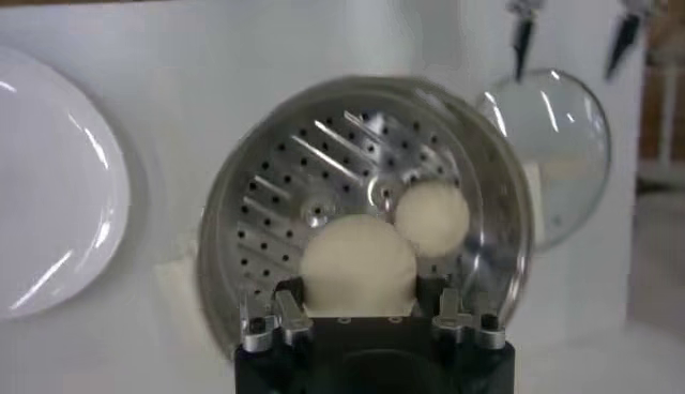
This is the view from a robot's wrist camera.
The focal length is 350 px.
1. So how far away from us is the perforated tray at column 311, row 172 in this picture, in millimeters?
343 millimeters
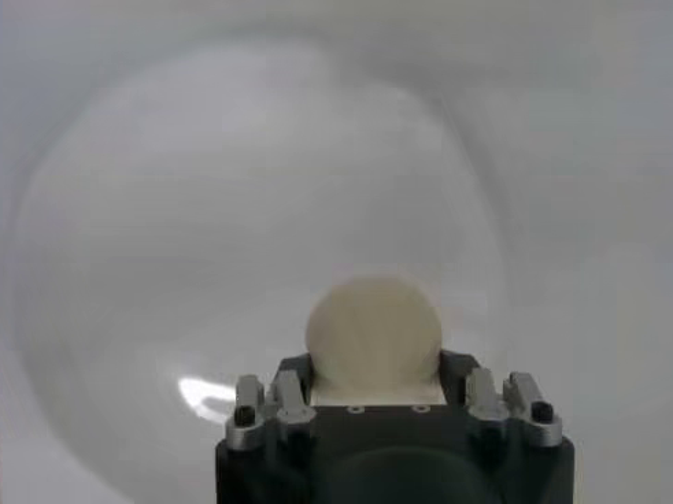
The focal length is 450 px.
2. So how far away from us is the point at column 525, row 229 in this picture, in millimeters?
333 millimeters
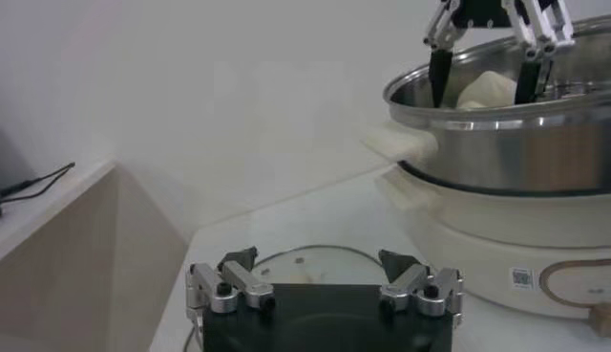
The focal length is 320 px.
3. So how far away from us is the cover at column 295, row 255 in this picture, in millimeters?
505 millimeters
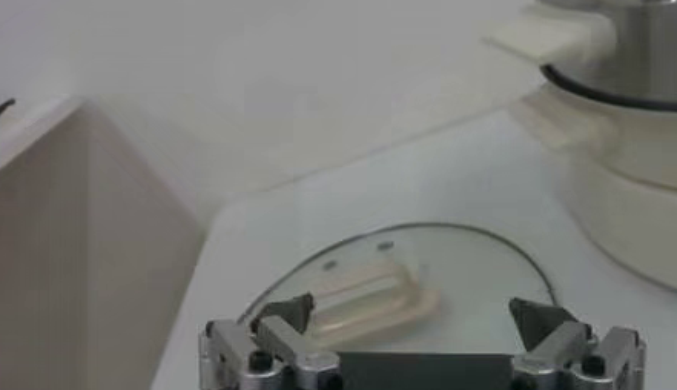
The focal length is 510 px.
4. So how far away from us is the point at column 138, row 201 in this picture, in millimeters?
716 millimeters
